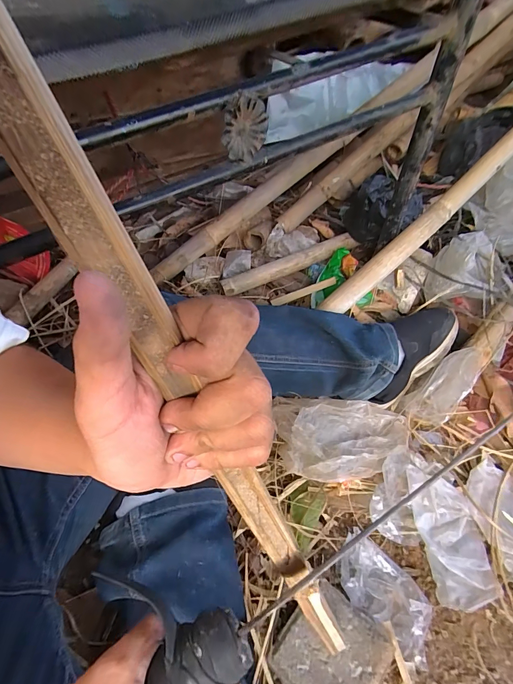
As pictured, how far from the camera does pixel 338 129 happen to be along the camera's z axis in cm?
45.6

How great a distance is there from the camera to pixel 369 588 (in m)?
0.443

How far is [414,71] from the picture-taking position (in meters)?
0.990

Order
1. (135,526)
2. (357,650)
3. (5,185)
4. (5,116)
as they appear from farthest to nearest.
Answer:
(5,185) > (135,526) > (357,650) > (5,116)

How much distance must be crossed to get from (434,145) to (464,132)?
24.1 cm

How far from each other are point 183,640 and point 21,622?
226 millimetres

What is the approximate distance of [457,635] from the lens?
1.387 ft

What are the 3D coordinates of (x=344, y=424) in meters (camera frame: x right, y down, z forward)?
(0.145, 0.136, 0.573)

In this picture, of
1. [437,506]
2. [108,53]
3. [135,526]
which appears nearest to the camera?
[108,53]

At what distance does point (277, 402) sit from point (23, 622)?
0.409m

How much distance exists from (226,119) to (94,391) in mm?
327

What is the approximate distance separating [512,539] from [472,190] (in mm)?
616

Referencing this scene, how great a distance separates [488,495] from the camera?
513 millimetres

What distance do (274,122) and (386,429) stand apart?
3.181 ft

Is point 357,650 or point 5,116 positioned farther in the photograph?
point 357,650

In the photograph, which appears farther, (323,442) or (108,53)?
(323,442)

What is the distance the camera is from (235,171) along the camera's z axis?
15.66 inches

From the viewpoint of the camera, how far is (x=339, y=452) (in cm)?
53.2

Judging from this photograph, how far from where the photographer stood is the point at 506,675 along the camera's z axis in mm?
402

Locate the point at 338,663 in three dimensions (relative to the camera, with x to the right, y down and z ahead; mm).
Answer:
(83, 325, 352)

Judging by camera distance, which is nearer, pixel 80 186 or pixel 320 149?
pixel 80 186

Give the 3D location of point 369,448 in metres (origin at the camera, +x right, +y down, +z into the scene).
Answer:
(0.173, 0.163, 0.531)

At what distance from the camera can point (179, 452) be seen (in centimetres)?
15.4
